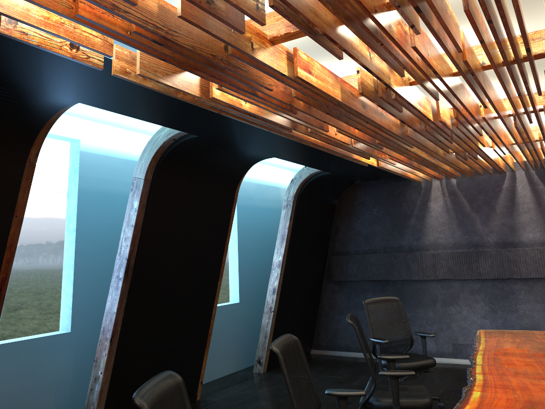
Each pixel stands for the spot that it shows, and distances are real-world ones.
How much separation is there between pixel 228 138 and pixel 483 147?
3.19 m

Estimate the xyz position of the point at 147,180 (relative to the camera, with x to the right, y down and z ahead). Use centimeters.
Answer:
(-135, -26, 536)

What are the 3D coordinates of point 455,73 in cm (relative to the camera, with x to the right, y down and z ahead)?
(142, -100, 371)

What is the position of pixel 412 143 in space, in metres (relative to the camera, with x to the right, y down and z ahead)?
(1.53, -0.67, 5.34)

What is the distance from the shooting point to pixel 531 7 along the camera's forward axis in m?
3.64

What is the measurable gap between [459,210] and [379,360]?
350 centimetres

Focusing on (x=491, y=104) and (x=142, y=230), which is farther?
(x=142, y=230)

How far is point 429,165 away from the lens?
679cm

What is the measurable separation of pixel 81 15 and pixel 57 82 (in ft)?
4.47

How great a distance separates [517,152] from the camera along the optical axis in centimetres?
690

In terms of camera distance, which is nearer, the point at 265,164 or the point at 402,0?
the point at 402,0

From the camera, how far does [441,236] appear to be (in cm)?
850

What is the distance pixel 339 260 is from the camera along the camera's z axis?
9402 millimetres

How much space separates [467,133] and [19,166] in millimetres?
4275

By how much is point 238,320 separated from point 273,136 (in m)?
4.30

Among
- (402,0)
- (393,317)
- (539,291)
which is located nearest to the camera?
(402,0)

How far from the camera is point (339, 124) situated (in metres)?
4.53

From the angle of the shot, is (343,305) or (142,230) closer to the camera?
(142,230)

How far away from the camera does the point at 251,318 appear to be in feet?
29.2

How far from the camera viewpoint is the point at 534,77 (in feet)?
11.0

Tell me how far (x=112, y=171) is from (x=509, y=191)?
6.09 metres

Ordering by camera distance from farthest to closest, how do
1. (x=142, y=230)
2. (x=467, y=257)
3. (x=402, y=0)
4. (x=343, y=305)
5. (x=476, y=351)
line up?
(x=343, y=305)
(x=467, y=257)
(x=142, y=230)
(x=476, y=351)
(x=402, y=0)

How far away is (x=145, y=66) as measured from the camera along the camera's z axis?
2995mm
